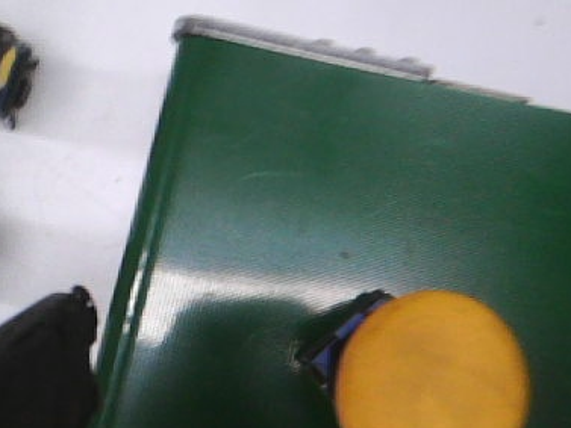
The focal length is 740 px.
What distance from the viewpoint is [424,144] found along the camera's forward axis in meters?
0.22

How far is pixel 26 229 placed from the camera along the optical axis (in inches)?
11.20

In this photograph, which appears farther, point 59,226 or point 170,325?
point 59,226

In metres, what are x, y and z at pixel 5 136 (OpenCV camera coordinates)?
(-0.102, -0.029, 0.288)

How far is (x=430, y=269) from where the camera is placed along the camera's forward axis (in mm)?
217

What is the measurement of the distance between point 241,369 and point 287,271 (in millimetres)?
30

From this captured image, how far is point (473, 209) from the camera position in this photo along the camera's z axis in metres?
0.22

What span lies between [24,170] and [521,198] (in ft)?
0.59

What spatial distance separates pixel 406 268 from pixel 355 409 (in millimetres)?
75

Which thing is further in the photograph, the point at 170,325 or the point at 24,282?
the point at 24,282

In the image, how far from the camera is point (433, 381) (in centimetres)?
14.8

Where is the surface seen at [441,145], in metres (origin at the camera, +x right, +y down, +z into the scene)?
(0.047, -0.021, 0.221)

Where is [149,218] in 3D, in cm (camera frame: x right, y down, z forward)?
(-3.8, 0.1, 21.7)

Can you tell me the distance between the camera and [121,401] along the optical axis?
0.691ft

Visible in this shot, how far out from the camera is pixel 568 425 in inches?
8.32

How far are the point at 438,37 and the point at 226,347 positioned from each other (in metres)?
0.16

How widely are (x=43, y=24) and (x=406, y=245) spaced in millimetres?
170

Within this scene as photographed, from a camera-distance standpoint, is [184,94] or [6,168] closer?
[184,94]

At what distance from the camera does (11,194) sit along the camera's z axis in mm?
286

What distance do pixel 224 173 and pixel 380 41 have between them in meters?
0.11

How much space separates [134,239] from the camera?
21.8 cm
